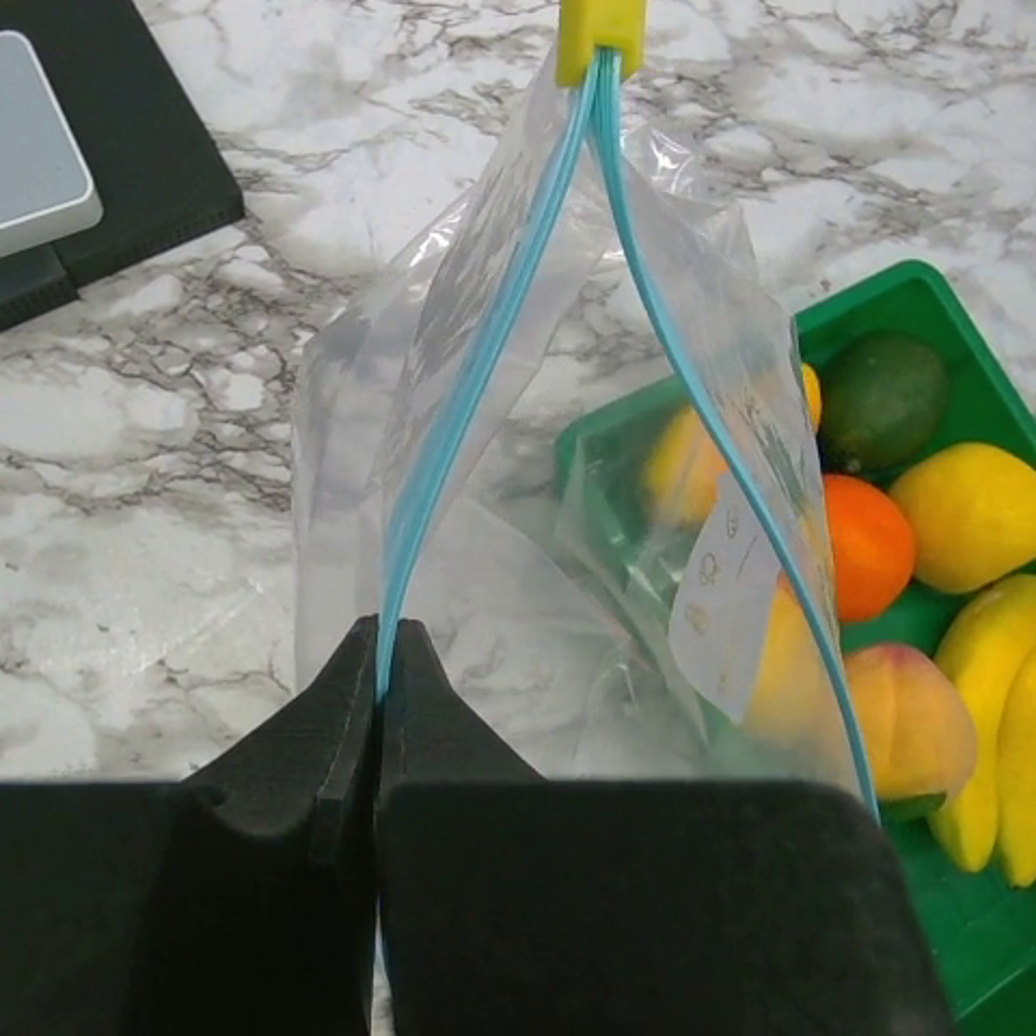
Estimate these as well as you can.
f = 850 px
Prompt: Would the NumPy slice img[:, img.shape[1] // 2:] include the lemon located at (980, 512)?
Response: Yes.

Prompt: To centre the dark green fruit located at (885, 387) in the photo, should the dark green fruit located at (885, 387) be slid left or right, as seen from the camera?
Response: Left.

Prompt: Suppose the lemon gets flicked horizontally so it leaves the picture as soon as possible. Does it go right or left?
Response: Right.

